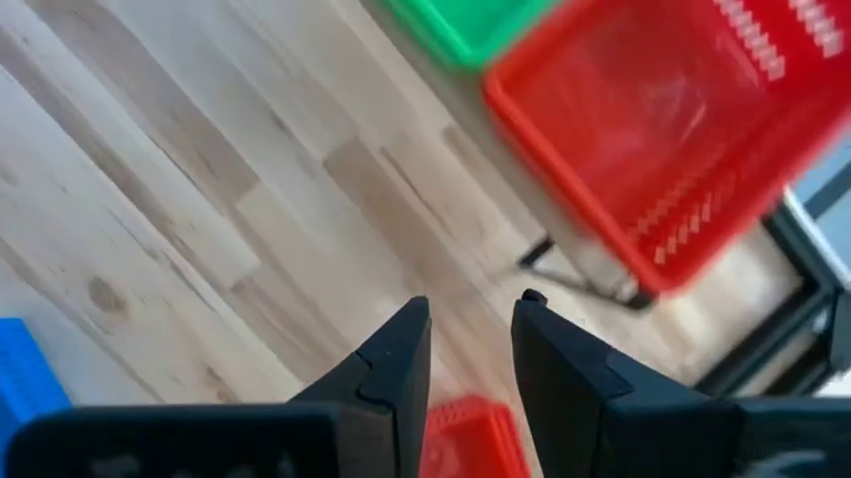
Comparing the blue basket at (33,397) with the green basket at (450,31), the object closer to the gripper's fingertips is the green basket.
Taking the red basket at (669,101) as reference, the blue basket at (33,397) appears on the left side in the photo.
